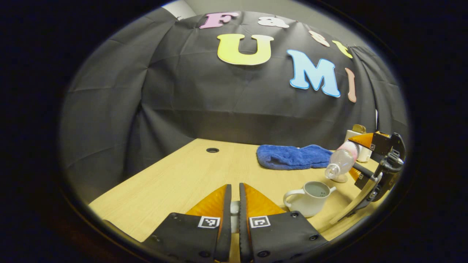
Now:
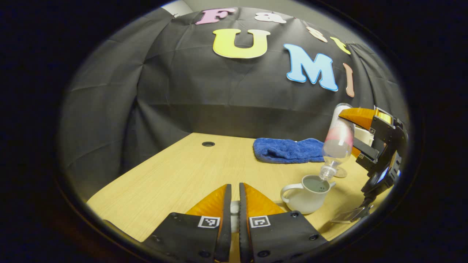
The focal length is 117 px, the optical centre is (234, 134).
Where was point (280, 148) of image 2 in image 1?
[283, 155]
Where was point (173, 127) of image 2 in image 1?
[177, 132]
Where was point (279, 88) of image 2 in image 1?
[283, 95]
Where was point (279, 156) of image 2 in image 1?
[282, 163]
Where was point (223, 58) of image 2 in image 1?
[227, 64]
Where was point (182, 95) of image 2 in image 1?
[187, 101]
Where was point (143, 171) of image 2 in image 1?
[149, 175]
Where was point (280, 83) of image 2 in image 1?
[284, 90]
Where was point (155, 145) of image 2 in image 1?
[159, 150]
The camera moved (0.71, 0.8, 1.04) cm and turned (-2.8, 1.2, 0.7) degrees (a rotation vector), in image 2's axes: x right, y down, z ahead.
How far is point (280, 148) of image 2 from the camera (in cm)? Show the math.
Same point in image 1: (283, 155)
Lens distortion: too large to triangulate
Depth ≈ 43.2 cm
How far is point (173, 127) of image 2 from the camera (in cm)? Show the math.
Same point in image 1: (177, 132)
Lens distortion: too large to triangulate
Depth ≈ 63.5 cm
